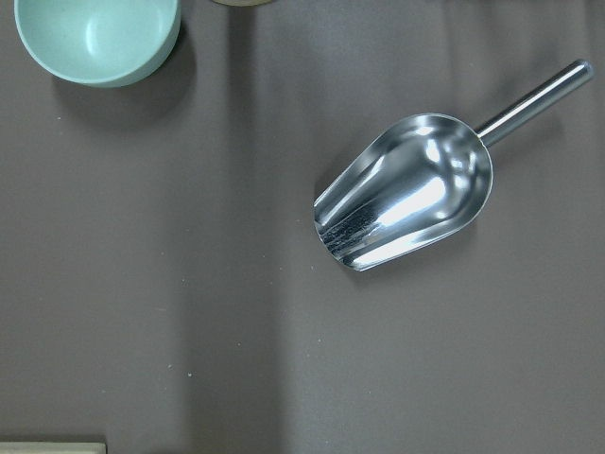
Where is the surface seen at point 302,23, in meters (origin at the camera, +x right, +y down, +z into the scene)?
(-0.002, -0.183, 0.396)

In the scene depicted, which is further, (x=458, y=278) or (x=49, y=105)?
(x=49, y=105)

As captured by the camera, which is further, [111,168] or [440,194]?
[111,168]

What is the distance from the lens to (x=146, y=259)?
1.288ft

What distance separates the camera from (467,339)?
37.3cm

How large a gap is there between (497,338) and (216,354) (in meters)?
0.242

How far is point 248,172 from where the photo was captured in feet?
1.284

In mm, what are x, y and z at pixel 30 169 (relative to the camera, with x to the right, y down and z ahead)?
(-252, -52, 403)

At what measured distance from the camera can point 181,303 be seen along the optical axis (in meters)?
0.389

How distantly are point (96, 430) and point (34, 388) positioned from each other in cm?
6.9

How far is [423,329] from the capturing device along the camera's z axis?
375 mm

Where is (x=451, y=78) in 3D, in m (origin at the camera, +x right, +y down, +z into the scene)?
(0.130, -0.129, 0.385)

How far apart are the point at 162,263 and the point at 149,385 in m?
0.108

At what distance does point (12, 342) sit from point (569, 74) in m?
0.519

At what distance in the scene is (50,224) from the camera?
0.399 metres

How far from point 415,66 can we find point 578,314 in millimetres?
254

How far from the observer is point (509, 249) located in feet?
1.230

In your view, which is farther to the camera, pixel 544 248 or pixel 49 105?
pixel 49 105

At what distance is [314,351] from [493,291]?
162 mm

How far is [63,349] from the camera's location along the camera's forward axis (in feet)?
1.288

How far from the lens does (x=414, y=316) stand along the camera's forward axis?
376 millimetres
